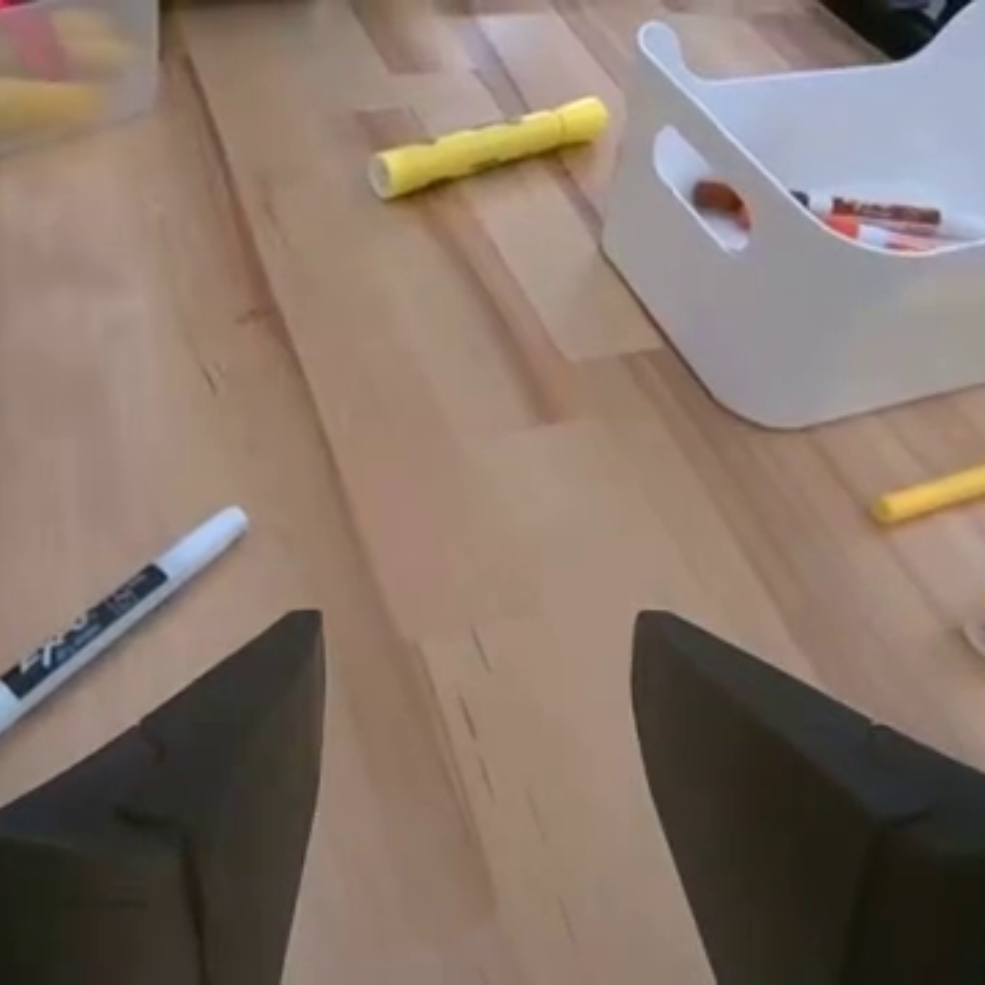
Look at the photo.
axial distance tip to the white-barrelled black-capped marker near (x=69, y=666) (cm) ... 10
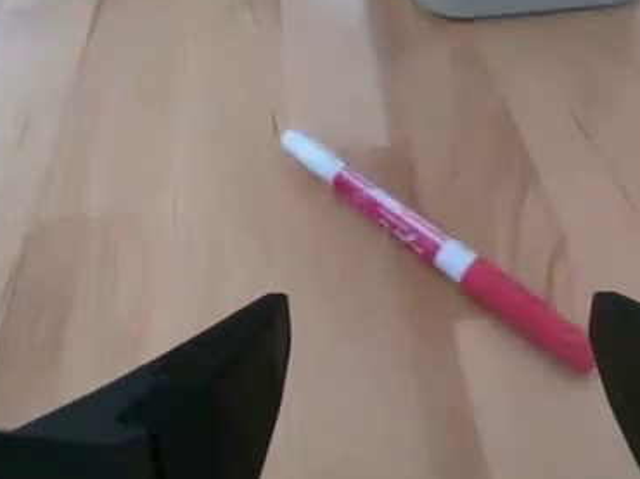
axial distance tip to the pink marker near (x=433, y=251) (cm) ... 7
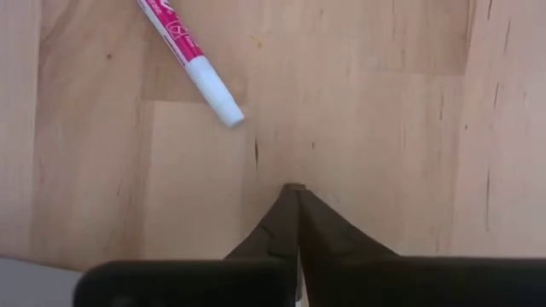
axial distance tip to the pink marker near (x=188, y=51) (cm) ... 2
